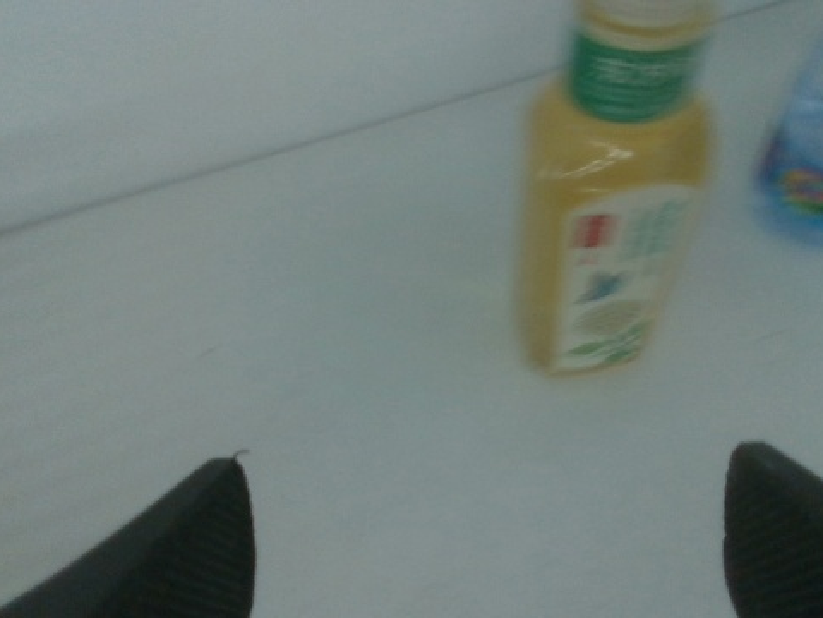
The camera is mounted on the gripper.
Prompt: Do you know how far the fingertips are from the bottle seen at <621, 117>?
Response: 15.2 centimetres

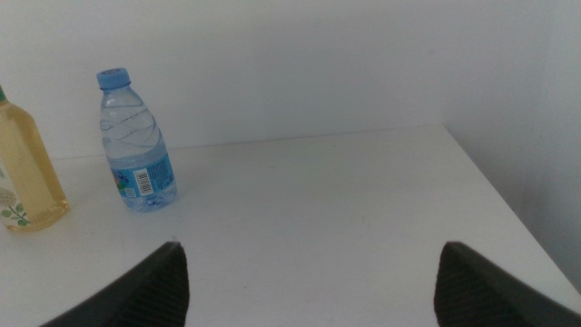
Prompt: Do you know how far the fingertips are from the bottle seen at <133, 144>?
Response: 39.2 centimetres

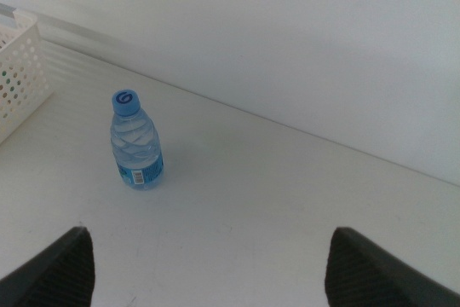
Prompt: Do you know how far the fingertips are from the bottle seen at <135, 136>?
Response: 36.9 centimetres

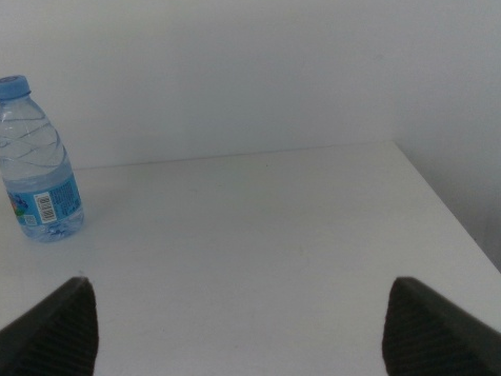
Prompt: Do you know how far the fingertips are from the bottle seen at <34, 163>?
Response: 39.1 centimetres

